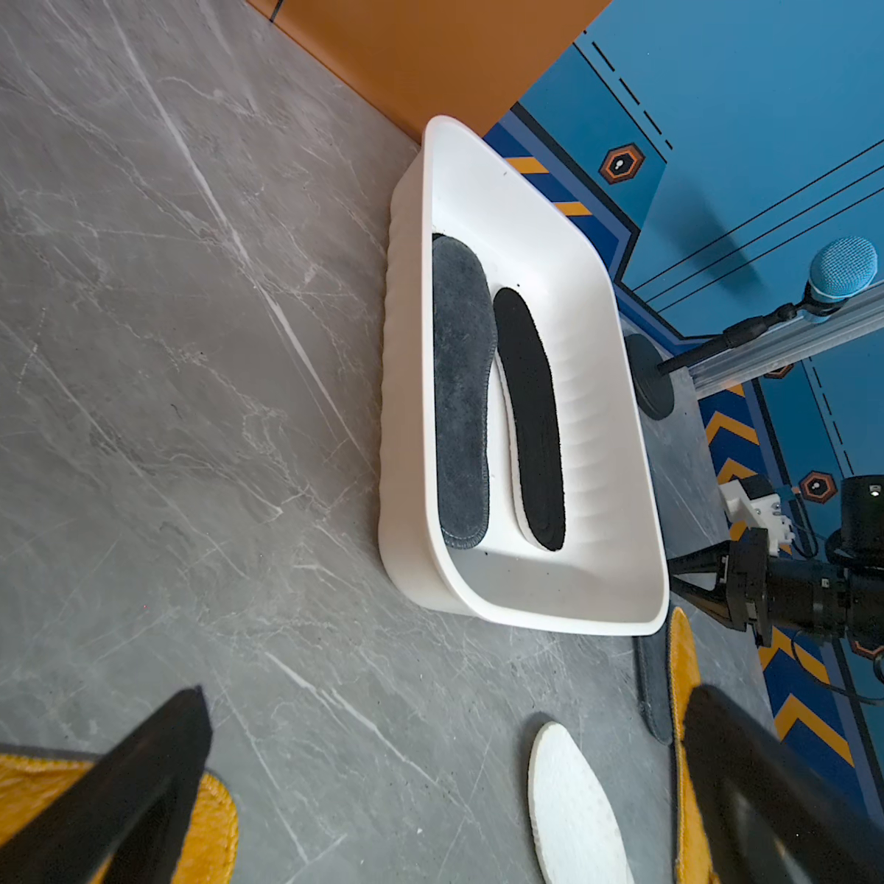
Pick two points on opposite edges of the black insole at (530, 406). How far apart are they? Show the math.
Real span: about 23.3 cm
Edges: (513, 289), (553, 550)
Span in pixels = sqrt((553 - 513)^2 + (550 - 289)^2) = 264 px
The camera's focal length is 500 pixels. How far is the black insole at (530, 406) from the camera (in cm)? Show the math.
Distance from the camera = focal length * real span / span in pixels = 500 * 23.3 / 264 = 44.1 cm
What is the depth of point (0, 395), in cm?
20.1
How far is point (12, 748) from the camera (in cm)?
17.4
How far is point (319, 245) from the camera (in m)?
0.345
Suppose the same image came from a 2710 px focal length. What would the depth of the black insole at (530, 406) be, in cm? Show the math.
Distance from the camera = focal length * real span / span in pixels = 2710 * 23.3 / 264 = 239.2 cm
